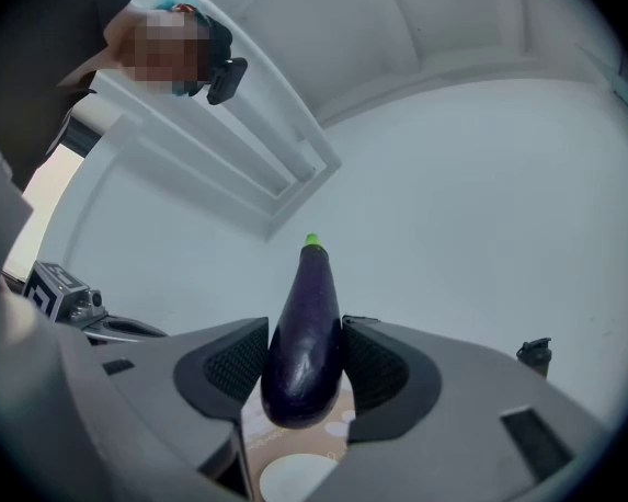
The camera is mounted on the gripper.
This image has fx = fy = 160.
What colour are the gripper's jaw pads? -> Black or dark grey
Roughly how far is the surface at 251,307 from the eggplant seen at 307,337 in the actual scene (centimeters)? A rough figure will do. -> 94
What's the distance from my viewpoint to the surface at 246,156 (centimeters)? A rough figure will do. -> 92
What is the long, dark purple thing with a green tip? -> It looks like an eggplant, possibly a toy one.
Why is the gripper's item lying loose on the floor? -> It isn't on the floor; it's held between the gripper's jaws.
